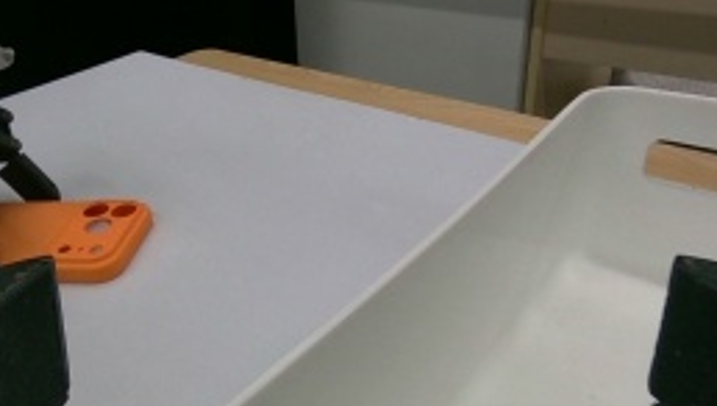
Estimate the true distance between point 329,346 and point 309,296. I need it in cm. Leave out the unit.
16
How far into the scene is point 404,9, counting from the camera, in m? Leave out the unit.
1.70
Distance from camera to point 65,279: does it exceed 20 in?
No.
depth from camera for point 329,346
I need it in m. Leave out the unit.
0.16
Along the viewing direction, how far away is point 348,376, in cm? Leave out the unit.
17
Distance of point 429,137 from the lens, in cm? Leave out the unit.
48
